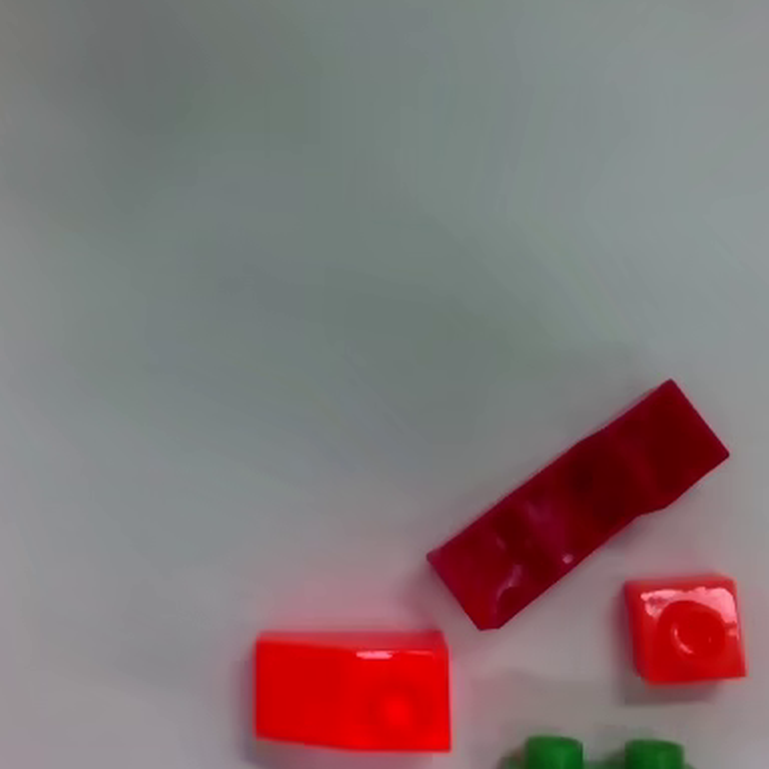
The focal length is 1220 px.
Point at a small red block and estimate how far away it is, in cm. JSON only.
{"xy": [685, 627], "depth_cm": 19.8}
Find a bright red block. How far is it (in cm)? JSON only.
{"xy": [351, 691], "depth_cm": 19.1}
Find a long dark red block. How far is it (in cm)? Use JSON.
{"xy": [581, 503], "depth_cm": 20.1}
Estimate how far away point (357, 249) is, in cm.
21.7
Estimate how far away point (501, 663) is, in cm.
20.7
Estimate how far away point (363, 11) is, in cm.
22.2
